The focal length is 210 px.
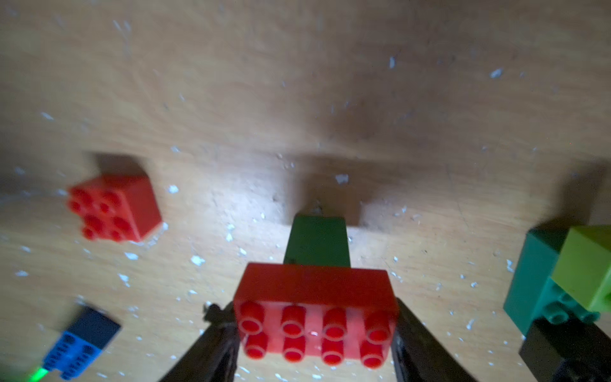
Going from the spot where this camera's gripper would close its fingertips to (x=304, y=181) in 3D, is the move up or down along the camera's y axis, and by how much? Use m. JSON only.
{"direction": "up", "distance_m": 0.055}

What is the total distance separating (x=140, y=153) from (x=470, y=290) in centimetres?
22.7

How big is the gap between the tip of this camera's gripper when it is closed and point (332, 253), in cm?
2.6

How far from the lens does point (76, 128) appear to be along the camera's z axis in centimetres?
12.2

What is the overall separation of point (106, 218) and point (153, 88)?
7.4 cm

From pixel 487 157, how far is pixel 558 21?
5.5cm

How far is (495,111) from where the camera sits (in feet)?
0.338

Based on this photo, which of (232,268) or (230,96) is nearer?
(230,96)

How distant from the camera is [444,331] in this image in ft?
0.541

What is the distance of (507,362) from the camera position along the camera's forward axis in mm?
174

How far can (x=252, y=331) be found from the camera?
80 mm

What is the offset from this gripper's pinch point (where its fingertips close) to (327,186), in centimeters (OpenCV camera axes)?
(1.0, -5.2, 2.9)

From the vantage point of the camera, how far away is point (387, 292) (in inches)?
3.13

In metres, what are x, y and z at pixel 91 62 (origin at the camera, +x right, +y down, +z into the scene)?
(-0.109, -0.059, 0.107)

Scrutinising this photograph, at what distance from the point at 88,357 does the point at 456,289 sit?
11.80 inches

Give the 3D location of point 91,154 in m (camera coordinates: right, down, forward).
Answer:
(-0.130, -0.019, 0.128)

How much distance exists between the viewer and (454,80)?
3.90 inches

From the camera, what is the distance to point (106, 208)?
11.8cm

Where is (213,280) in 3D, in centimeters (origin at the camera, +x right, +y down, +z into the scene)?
(-7.2, 6.4, 16.1)

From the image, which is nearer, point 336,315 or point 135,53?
point 336,315

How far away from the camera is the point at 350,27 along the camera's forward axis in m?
0.094

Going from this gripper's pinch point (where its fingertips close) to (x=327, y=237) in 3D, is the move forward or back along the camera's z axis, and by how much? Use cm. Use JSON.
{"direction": "forward", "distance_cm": 2.1}

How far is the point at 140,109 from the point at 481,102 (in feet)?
0.570

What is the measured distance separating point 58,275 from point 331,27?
262 millimetres

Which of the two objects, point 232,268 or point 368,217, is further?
point 232,268

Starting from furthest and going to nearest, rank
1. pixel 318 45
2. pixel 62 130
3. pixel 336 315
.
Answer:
1. pixel 62 130
2. pixel 318 45
3. pixel 336 315

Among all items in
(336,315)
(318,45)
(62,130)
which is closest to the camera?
(336,315)
